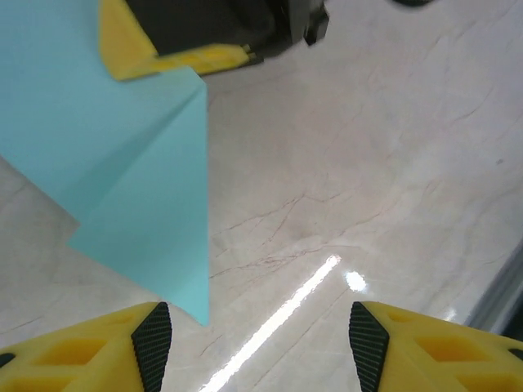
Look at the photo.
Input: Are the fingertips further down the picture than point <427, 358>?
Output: no
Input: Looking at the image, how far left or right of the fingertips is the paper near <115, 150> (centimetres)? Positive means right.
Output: -7.0
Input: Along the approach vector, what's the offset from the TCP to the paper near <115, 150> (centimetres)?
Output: 8.3
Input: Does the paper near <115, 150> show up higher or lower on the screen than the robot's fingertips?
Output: higher
